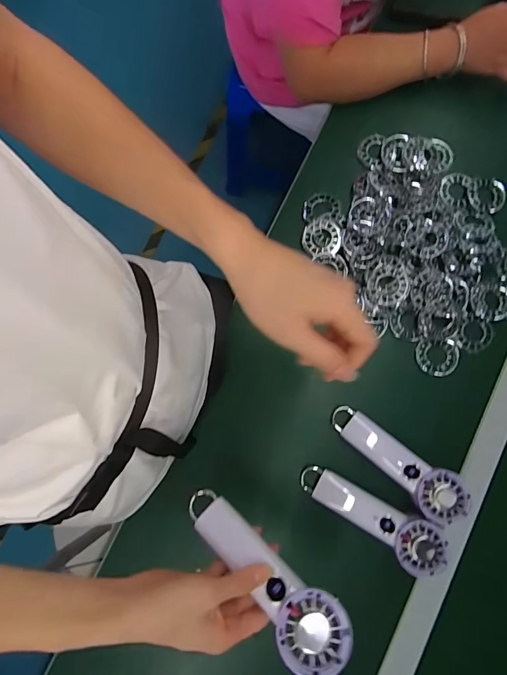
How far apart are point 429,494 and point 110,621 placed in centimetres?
38.4

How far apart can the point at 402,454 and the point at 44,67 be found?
549mm

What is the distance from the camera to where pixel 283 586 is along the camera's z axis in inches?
14.58

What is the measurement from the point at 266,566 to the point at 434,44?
2.472 feet

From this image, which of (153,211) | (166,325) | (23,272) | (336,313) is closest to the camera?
(23,272)

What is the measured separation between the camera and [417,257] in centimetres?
58.0

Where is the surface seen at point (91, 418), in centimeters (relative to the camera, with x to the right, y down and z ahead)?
(-12.0, 6.0, 29.1)

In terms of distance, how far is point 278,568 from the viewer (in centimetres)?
37.5

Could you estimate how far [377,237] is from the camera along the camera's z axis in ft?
1.928

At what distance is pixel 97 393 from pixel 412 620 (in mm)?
1095

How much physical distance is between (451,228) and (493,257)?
2.88 inches

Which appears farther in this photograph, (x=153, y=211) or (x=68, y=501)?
(x=68, y=501)

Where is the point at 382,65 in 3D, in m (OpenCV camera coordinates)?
(0.196, -0.414, 0.597)

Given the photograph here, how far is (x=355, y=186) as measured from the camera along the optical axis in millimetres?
618

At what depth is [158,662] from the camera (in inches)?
26.63

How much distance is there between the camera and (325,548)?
0.656 meters

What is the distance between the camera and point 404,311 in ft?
1.901

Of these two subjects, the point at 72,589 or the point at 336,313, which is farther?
the point at 72,589

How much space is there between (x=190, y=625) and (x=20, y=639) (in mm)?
131

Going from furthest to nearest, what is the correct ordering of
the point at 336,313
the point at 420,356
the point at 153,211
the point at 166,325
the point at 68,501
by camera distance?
1. the point at 420,356
2. the point at 166,325
3. the point at 68,501
4. the point at 153,211
5. the point at 336,313

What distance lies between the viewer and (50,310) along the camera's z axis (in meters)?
0.236

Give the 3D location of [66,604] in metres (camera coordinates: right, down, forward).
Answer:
(-0.155, 0.221, 0.326)

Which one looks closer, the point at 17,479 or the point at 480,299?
the point at 17,479
